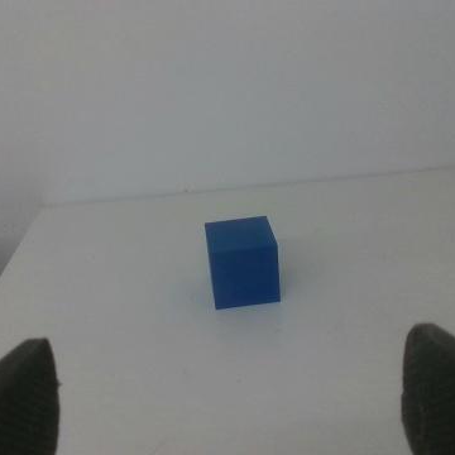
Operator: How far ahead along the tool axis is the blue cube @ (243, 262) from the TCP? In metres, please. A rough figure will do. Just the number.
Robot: 0.28
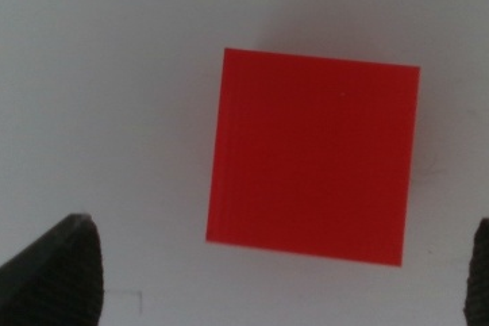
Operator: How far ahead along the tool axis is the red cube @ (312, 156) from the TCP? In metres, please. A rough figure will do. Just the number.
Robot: 0.04
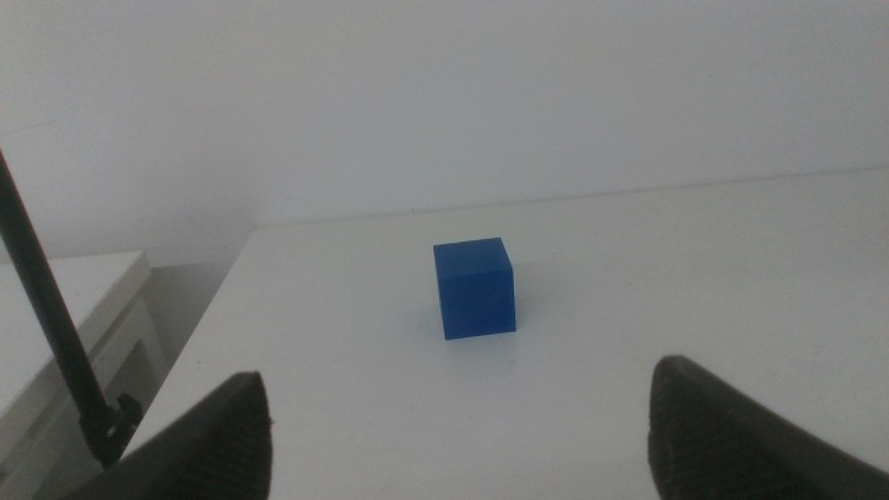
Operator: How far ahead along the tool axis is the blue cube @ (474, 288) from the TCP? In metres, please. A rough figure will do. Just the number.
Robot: 0.28
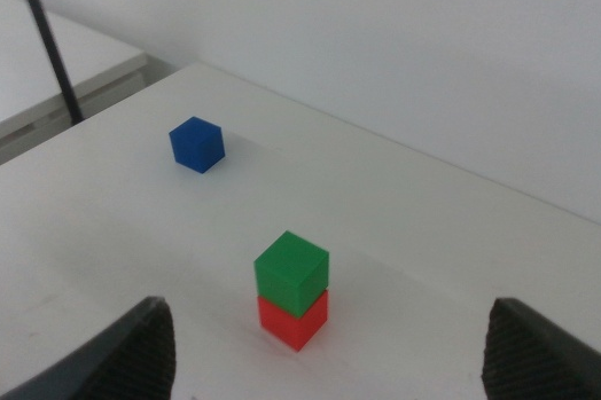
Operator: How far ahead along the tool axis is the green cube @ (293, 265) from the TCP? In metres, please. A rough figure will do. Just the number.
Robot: 0.31
